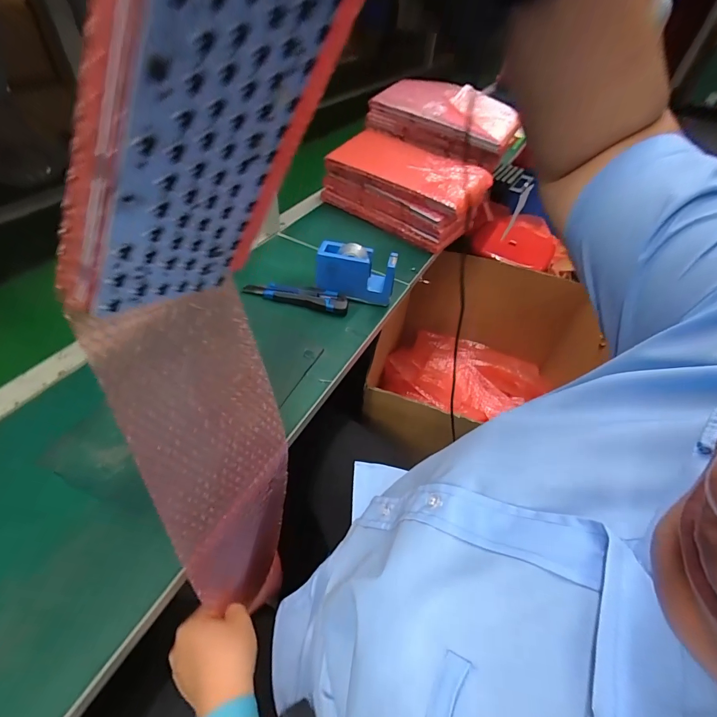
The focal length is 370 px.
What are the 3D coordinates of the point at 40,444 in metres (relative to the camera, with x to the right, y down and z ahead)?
(-0.355, 0.096, 0.417)

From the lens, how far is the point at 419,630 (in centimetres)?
18.9

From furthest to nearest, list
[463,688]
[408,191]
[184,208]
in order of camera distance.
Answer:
[408,191] → [184,208] → [463,688]

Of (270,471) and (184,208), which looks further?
(270,471)

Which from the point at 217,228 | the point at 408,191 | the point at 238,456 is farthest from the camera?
the point at 408,191

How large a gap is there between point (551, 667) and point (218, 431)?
1.027 ft

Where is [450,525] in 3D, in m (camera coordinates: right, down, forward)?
(0.056, 0.101, 0.226)

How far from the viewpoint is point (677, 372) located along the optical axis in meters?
0.21

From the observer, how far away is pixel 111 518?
1.353 feet

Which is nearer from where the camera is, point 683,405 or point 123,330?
point 683,405

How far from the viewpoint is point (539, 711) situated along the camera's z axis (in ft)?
0.49

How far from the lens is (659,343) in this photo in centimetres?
23.9

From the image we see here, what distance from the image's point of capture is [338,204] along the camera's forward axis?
2.828 ft

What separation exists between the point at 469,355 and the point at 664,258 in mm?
979

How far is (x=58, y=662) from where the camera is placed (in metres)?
0.33

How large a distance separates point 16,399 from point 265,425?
1.045 ft

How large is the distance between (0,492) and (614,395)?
0.56 m

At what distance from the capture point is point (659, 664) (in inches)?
5.24

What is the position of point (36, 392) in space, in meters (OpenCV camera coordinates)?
(-0.404, 0.043, 0.470)

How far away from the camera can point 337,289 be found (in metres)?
0.63

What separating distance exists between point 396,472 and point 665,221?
17.78 inches

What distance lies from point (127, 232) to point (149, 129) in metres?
0.06

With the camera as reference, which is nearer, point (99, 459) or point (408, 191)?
point (99, 459)
